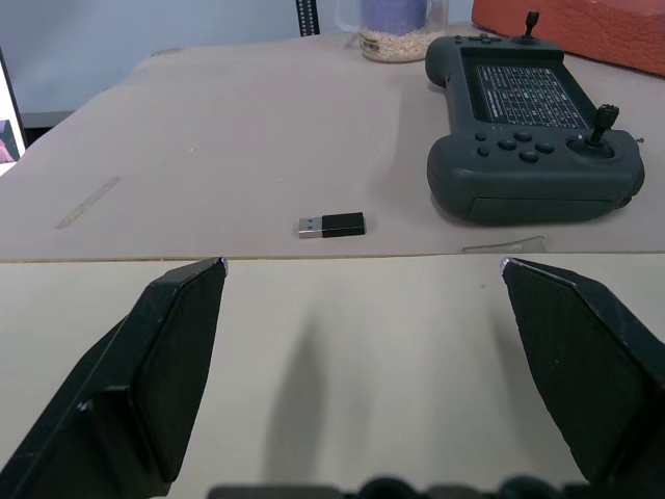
Prompt: Which would the camera see as farther away: the surface at (627, 30) or the small USB dongle @ (333, 224)?
Response: The surface at (627, 30)

Prompt: depth from camera for the surface at (475, 143)
Response: 7.6in

Prompt: Which one is farther, camera-wise: the surface at (367, 358) or the surface at (202, 269)?
Response: The surface at (367, 358)

